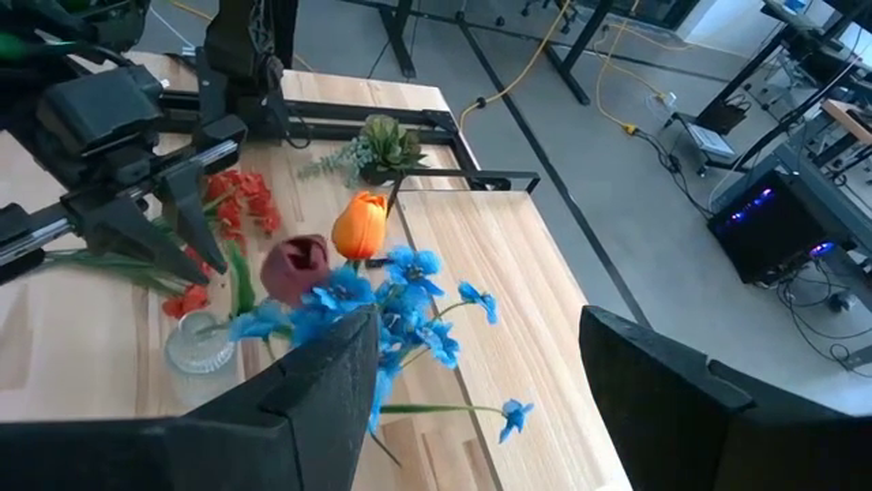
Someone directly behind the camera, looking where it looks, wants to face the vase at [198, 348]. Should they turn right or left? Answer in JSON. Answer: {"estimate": "left"}
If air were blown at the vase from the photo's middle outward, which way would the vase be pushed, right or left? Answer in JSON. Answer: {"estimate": "left"}
